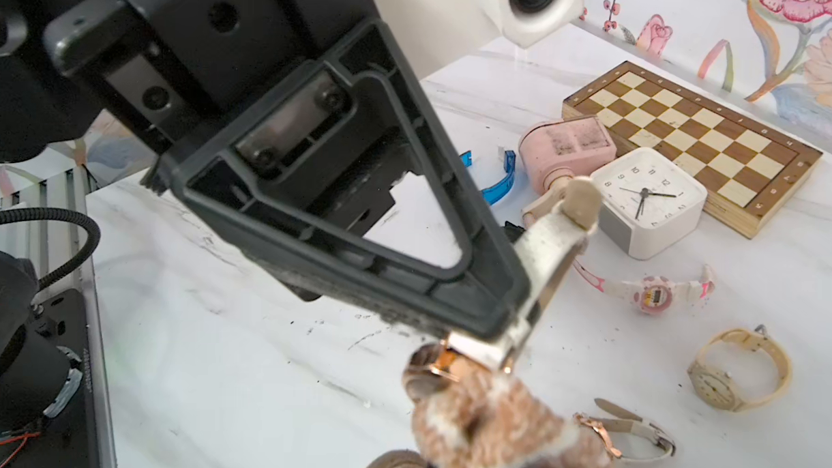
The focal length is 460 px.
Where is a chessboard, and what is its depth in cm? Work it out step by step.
Position in the image: (751, 165)
Endpoints: (598, 78), (788, 197)
Span in the image = sqrt((788 - 598)**2 + (197 - 78)**2) = 224 px
Real span ~ 24.4 cm
Depth = focal length * real span / span in the image = 460 * 24.4 / 224 = 50.1 cm
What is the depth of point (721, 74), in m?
0.622
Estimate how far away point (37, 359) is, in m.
0.351
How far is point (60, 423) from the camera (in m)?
0.362
